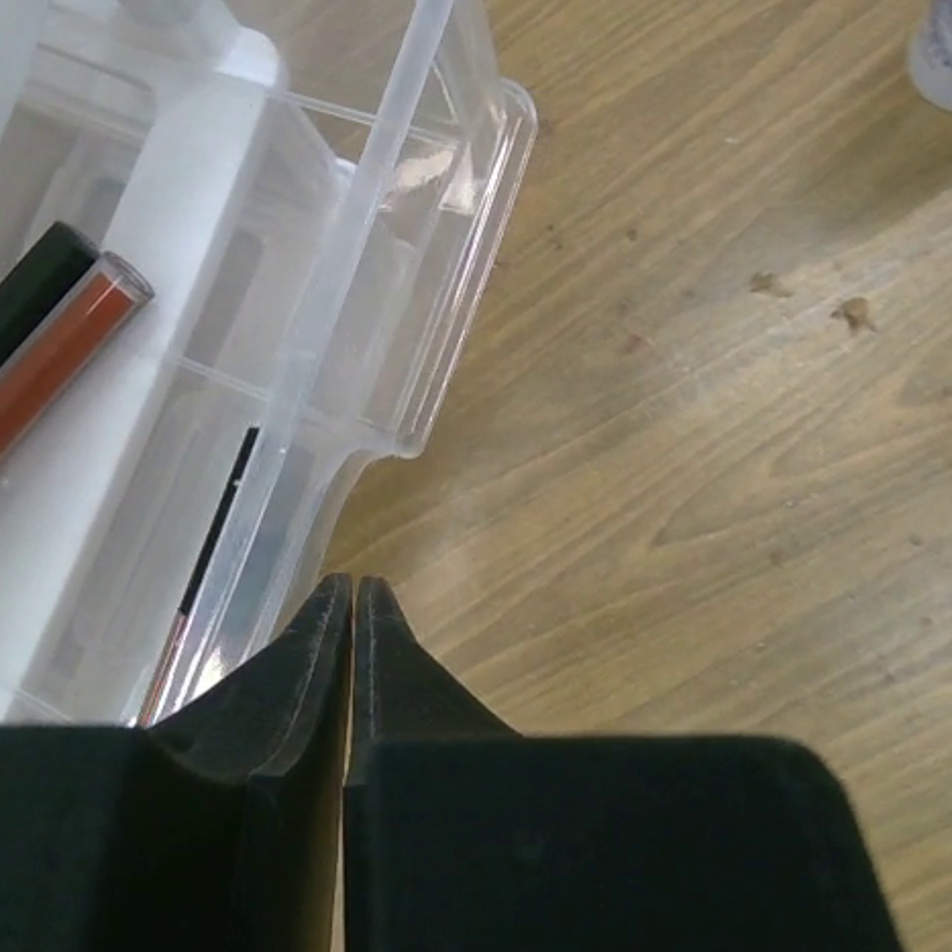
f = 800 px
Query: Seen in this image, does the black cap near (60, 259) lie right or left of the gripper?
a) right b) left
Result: b) left
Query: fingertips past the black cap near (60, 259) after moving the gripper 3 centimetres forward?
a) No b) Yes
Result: a) No
